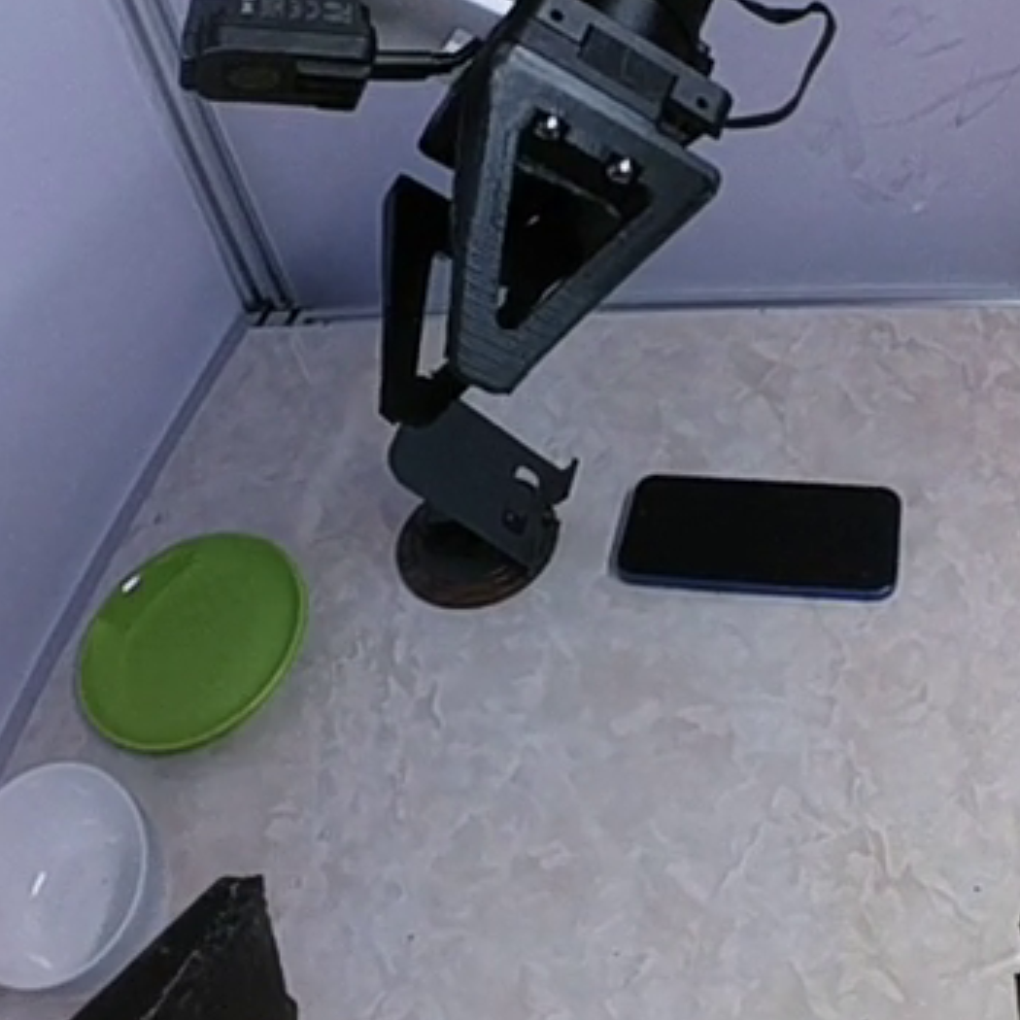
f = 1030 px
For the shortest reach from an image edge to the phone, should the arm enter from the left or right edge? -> right
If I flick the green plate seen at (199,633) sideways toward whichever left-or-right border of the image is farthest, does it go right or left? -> right
